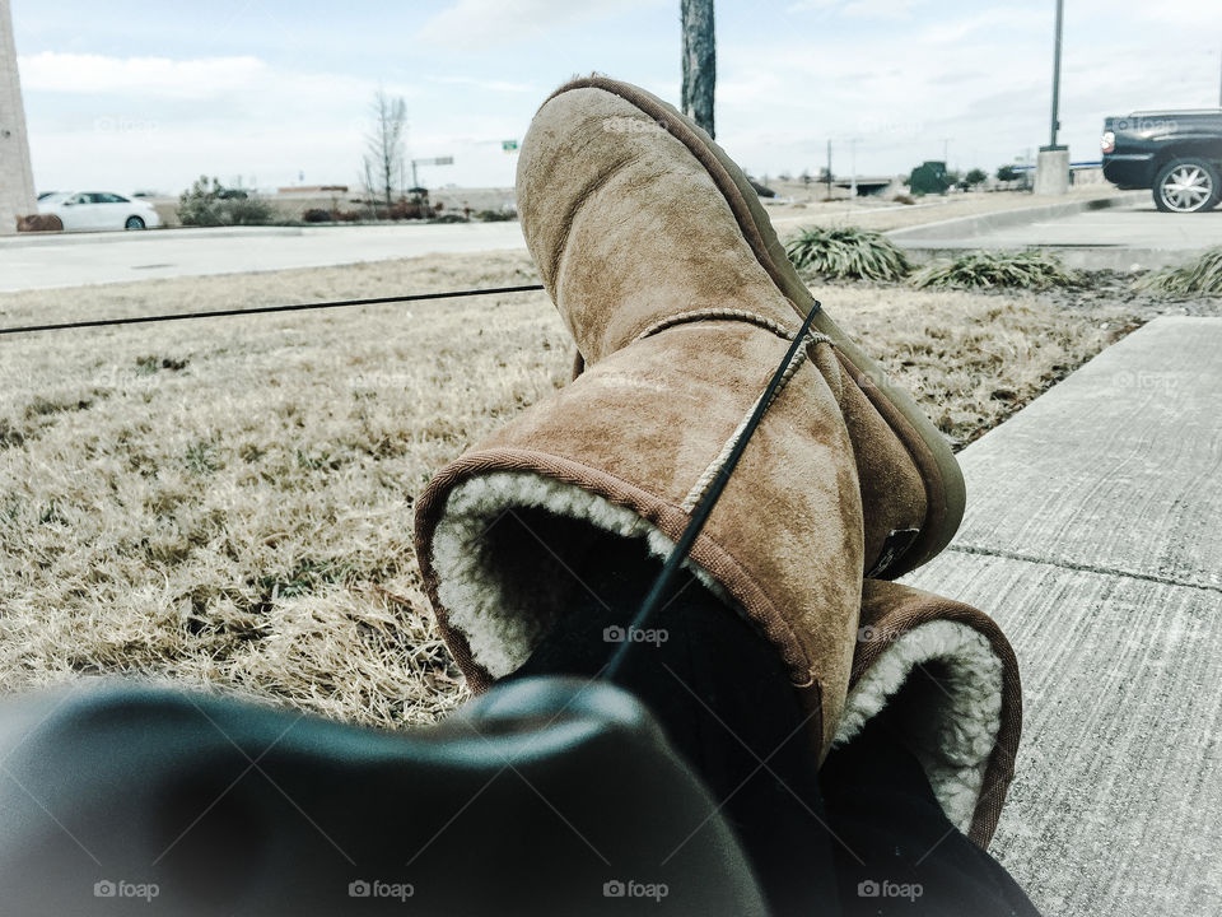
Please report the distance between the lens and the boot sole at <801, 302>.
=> approximately 511 mm
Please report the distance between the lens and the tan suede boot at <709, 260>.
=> approximately 484 mm
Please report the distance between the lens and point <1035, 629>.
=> approximately 555 mm
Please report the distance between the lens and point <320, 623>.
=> approximately 600 mm
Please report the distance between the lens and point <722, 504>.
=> approximately 328 mm
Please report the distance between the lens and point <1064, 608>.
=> approximately 574 mm
